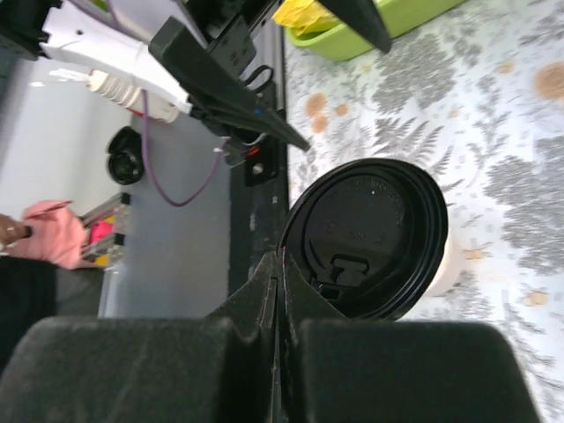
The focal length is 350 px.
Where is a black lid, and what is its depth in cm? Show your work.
Position in the image: (367, 229)
Endpoints: (315, 181), (429, 283)
Size in the image = √((429 − 315)² + (283 − 181)²) = 153 px
Real size ≈ 7.5 cm
Distance = focal length × real size / size in the image = 350 × 7.5 / 153 = 17.2 cm
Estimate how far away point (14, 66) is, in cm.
201.6
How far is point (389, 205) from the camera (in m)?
0.16
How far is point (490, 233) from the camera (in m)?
0.34
